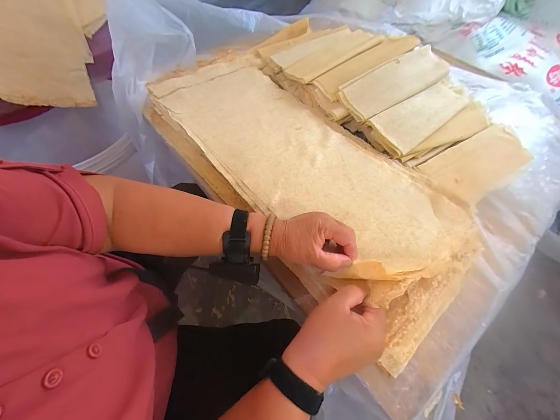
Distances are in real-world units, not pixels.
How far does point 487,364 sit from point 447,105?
86.8 centimetres

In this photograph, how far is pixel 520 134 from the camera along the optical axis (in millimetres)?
605

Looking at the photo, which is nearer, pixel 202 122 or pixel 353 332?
pixel 353 332

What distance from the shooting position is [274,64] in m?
0.670

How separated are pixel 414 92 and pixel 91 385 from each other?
72.7 cm

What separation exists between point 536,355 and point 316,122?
1117 mm

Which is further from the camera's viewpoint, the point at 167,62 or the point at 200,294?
the point at 200,294

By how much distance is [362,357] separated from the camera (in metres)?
0.254

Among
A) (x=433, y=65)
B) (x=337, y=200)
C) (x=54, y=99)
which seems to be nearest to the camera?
(x=337, y=200)

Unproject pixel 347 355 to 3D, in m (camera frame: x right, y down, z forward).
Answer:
(0.071, 0.154, 0.249)

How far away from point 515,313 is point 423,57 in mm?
968

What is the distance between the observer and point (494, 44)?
97.8 centimetres

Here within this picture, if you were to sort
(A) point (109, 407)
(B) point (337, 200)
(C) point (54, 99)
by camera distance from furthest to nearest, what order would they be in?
(C) point (54, 99)
(B) point (337, 200)
(A) point (109, 407)

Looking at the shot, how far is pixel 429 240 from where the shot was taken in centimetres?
38.7

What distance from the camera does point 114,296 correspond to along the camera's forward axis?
0.888 feet

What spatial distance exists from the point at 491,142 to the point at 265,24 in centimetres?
73.9

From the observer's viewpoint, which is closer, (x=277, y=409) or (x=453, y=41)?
(x=277, y=409)

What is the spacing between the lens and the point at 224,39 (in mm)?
801

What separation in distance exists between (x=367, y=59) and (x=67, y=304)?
2.425ft

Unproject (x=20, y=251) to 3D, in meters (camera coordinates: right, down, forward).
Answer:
(-0.219, 0.035, 0.199)

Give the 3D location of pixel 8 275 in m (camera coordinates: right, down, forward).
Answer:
(-0.205, 0.050, 0.177)

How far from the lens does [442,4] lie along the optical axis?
3.534 ft

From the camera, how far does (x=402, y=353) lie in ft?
1.027
